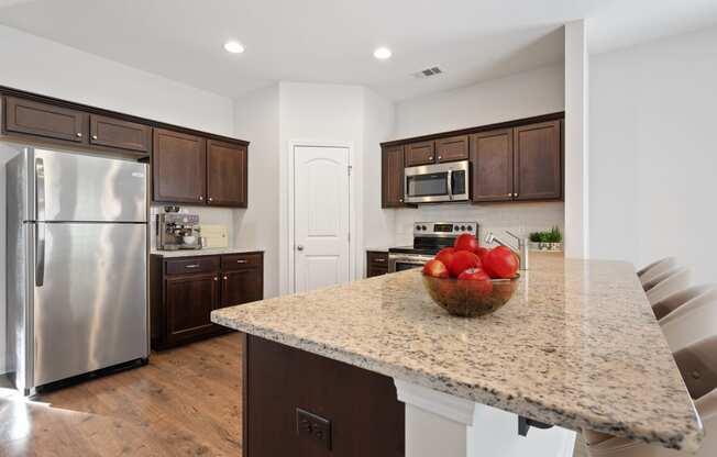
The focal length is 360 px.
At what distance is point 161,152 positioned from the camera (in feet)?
11.7

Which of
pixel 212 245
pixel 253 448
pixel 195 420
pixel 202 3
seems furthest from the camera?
pixel 212 245

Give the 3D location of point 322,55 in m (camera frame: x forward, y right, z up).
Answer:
(3.47, -0.34, 1.66)

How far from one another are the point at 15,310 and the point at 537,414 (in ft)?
11.2

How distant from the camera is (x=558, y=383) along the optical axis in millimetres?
480

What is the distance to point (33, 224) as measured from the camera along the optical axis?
2.42m

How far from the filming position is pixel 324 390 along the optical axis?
825 millimetres

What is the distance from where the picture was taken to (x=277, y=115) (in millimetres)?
4090

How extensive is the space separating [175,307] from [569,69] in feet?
13.1

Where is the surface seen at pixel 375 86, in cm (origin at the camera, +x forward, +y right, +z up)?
(420, 20, 165)

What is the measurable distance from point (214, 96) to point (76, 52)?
1378mm

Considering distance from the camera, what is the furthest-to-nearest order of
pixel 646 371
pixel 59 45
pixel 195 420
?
pixel 59 45 → pixel 195 420 → pixel 646 371

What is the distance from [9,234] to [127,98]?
1.65 meters

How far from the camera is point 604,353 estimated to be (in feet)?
1.96

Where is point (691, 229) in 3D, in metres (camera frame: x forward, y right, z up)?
(2.98, 2.73, 0.00)

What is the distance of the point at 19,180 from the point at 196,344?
77.2 inches

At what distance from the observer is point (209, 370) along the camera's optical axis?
114 inches

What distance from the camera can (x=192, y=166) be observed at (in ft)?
12.6

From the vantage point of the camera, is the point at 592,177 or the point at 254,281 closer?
the point at 592,177

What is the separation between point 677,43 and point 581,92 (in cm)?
105

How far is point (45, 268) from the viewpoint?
247cm

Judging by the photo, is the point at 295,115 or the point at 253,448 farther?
the point at 295,115

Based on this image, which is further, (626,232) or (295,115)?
(295,115)
